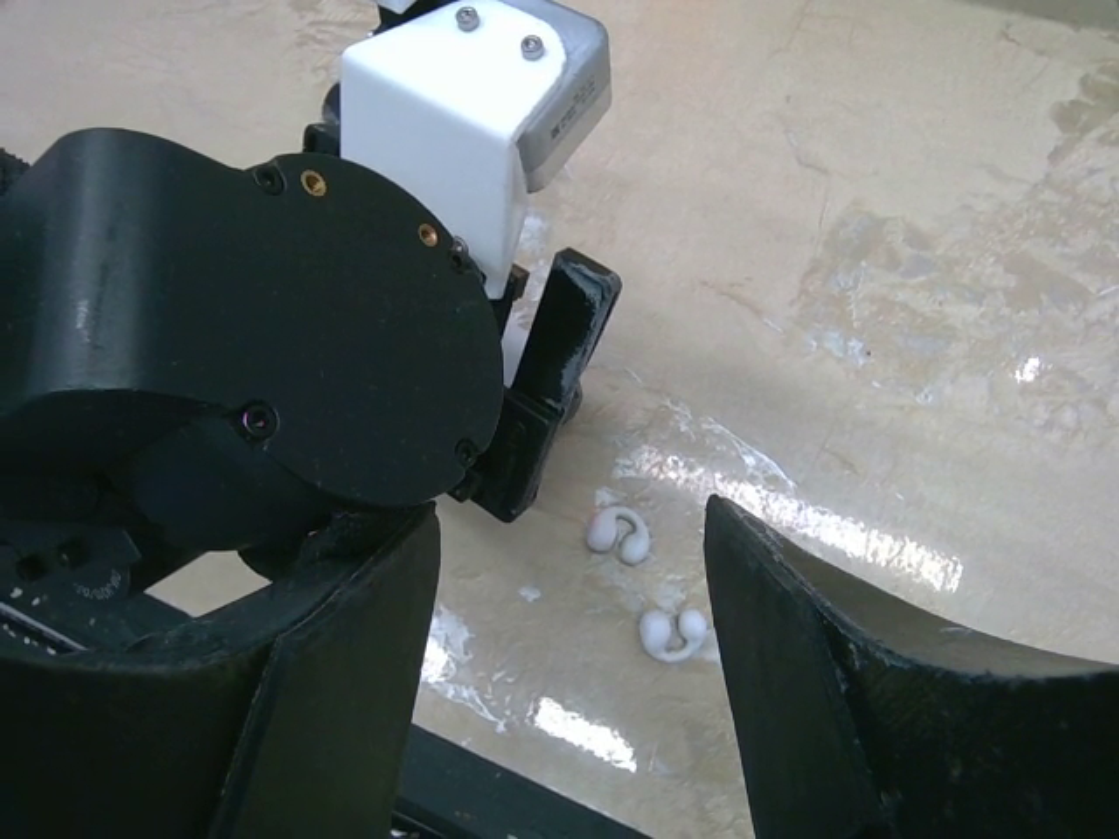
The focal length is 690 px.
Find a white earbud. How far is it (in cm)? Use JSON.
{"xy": [604, 528], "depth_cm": 29.7}
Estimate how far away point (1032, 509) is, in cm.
28.6
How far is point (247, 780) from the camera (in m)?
0.064
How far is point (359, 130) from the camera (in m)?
0.169
